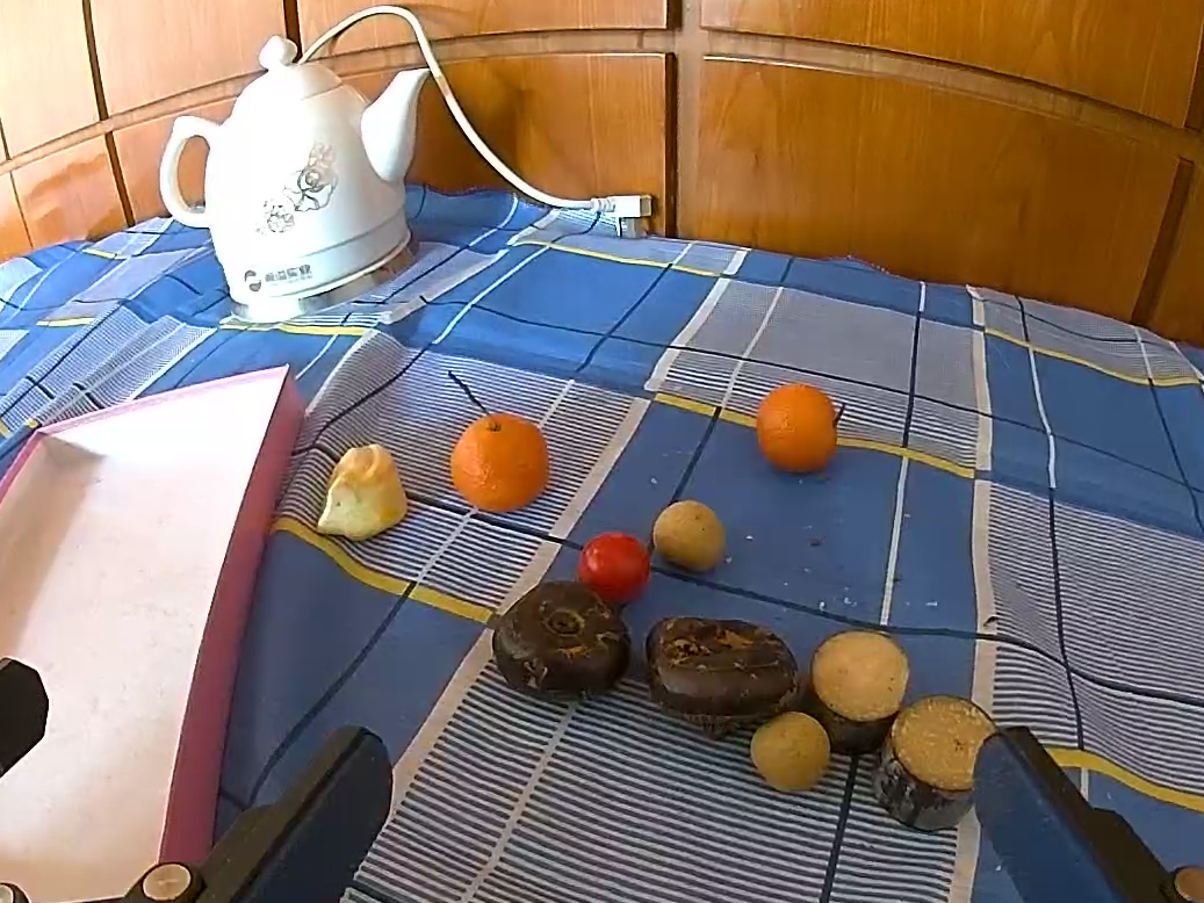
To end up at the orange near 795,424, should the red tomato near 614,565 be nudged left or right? right
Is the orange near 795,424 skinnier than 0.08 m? yes
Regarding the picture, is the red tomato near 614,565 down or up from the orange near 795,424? down
